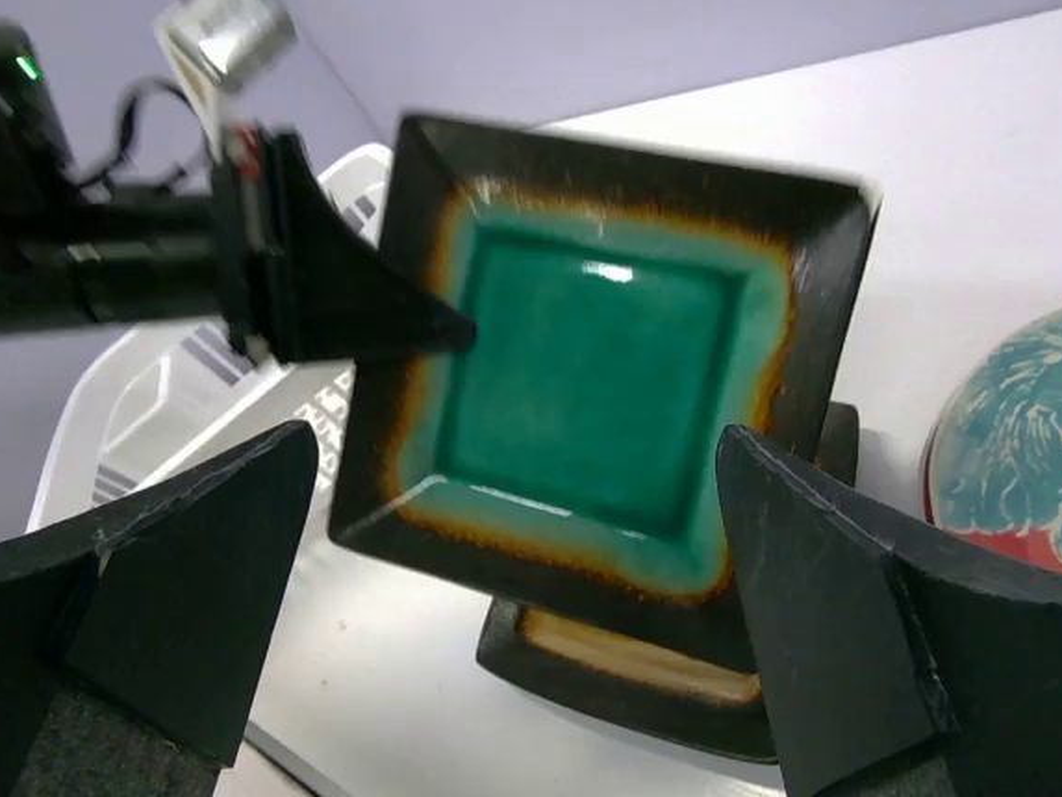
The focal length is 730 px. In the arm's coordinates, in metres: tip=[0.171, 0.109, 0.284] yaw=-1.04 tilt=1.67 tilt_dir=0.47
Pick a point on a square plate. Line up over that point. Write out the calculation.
Square plate: pixel (658, 301)
Where the gripper would land: (860, 792)
Error right in the image ≈ 0.002 m
Error up in the image ≈ 0.150 m
Image right, in the arm's axes = (cos(yaw), sin(yaw)) = (cos(-1.04), sin(-1.04)) = (0.506, -0.862)
Image up, in the arm's axes = (-sin(yaw), cos(yaw)) = (0.862, 0.506)
Move = error right · image right + error up · image up = 0.002 · (0.506, -0.862) + 0.150 · (0.862, 0.506) = (0.130, 0.074) m
Goal = tip + move = (0.171, 0.109) + (0.130, 0.074) = (0.301, 0.183) m
Length of the move = √(0.130² + 0.074²) = 0.150 m
Lined up before the move (within 0.02 m)? 0.150 ≥ 0.02, so no
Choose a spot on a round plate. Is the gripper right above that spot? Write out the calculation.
Round plate: pixel (1020, 462)
Where the gripper would land: (860, 792)
Error right in the image ≈ 0.115 m
Error up in the image ≈ 0.111 m
Image right, in the arm's axes = (cos(yaw), sin(yaw)) = (cos(-1.04), sin(-1.04)) = (0.506, -0.862)
Image up, in the arm's axes = (-sin(yaw), cos(yaw)) = (0.862, 0.506)
Move = error right · image right + error up · image up = 0.115 · (0.506, -0.862) + 0.111 · (0.862, 0.506) = (0.154, -0.043) m
Goal = tip + move = (0.171, 0.109) + (0.154, -0.043) = (0.325, 0.066) m
Length of the move = √(0.154² + (-0.043)²) = 0.160 m
Lined up (within 0.02 m)? 0.160 ≥ 0.02, so no
